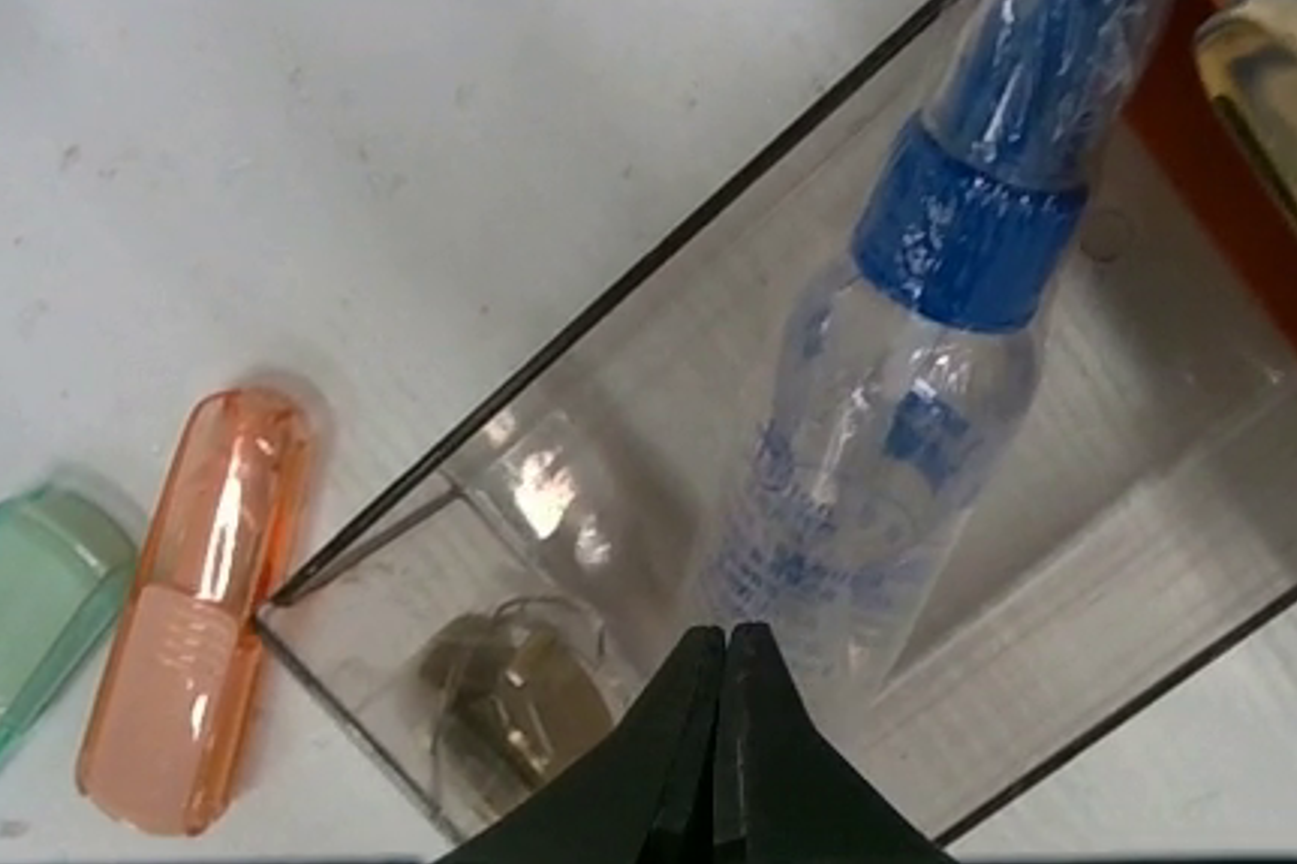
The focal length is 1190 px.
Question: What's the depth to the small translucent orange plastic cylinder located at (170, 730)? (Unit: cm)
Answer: 21.1 cm.

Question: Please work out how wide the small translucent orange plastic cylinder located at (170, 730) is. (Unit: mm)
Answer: 22 mm.

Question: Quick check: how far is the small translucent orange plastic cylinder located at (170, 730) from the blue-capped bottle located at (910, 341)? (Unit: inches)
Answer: 6.2 in.

